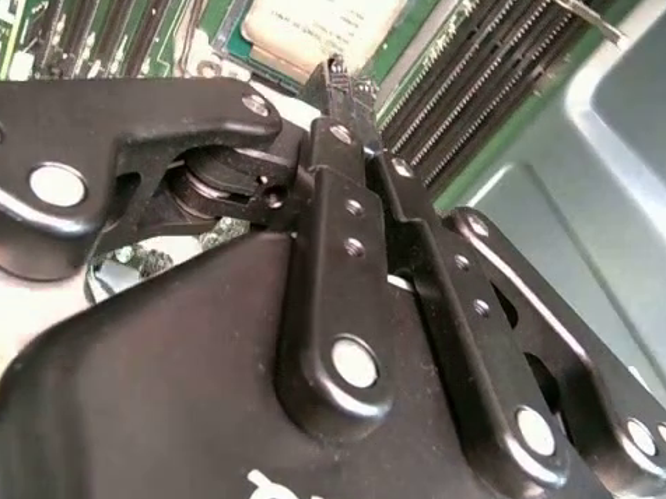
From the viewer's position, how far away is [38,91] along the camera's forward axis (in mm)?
79

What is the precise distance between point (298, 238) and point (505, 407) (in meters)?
0.04

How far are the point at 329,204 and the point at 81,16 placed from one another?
12.4 cm

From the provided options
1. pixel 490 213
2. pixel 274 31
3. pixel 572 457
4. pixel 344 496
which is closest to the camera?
pixel 344 496

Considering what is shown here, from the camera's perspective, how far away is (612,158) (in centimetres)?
17.5

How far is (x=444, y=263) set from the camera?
10.0cm

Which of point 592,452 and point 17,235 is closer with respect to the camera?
point 17,235

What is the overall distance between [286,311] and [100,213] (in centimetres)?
2.8

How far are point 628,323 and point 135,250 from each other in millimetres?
191

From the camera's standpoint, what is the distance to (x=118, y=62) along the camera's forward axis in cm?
17.8

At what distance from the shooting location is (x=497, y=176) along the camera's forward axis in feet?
0.72

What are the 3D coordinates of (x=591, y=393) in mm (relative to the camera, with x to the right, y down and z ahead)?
(46, 26, 103)

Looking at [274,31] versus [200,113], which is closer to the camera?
[200,113]

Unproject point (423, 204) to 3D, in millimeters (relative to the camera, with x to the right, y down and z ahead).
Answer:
(20, -10, 123)

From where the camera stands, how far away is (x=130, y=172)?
91mm

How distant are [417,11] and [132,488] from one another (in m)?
0.17

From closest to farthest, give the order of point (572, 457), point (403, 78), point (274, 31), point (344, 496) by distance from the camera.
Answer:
1. point (344, 496)
2. point (572, 457)
3. point (274, 31)
4. point (403, 78)

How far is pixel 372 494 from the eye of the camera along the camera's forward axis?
0.213 ft

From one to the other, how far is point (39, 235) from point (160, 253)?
7.40 inches

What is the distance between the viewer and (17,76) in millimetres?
161

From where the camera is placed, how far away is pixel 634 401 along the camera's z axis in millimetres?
104

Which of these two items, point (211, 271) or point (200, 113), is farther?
point (200, 113)

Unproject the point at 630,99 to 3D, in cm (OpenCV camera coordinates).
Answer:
(9.5, -4.8, 18.0)
